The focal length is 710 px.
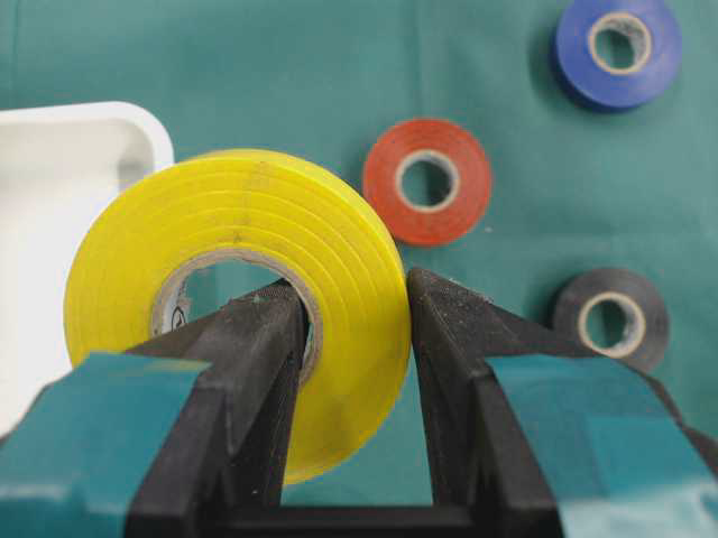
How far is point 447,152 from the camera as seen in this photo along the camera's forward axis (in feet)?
1.410

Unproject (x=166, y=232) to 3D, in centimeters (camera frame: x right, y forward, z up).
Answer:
(-3.7, 14.4, 0.7)

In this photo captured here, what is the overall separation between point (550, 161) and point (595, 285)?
0.270ft

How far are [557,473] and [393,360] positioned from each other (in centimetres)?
7.7

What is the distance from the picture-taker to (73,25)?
1.494 ft

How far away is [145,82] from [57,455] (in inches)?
16.14

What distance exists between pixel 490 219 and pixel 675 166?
0.120m

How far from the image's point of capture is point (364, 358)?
0.499 feet

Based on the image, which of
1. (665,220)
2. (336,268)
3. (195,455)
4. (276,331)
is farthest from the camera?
(665,220)

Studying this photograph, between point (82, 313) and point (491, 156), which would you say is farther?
point (491, 156)

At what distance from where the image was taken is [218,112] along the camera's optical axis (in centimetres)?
45.1

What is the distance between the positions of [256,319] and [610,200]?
1.204ft

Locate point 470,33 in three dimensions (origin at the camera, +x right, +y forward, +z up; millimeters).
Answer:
(76, 455, 147)

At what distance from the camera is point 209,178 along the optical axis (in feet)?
0.466

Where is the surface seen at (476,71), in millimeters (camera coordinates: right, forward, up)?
(79, 453, 122)

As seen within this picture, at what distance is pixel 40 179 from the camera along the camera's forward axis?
446mm

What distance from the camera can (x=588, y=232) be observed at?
0.444 metres

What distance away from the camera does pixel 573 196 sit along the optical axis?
446 millimetres

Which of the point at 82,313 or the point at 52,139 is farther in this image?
the point at 52,139

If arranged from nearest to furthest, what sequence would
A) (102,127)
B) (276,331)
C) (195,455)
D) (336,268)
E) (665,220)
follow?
(195,455)
(276,331)
(336,268)
(102,127)
(665,220)

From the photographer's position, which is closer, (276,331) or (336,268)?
(276,331)

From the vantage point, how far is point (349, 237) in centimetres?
14.4

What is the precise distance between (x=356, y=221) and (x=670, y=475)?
0.271ft
